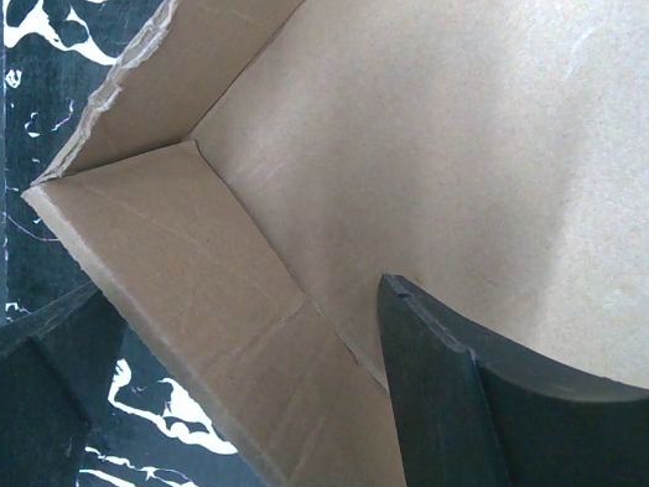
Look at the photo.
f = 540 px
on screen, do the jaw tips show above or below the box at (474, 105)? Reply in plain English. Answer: In the image, the jaw tips are below the box at (474, 105).
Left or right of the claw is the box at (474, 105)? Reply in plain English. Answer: In this image, the box at (474, 105) sits on the gripper's right.
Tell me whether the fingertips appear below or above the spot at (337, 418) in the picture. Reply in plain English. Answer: The fingertips appear above the spot at (337, 418) in the picture.
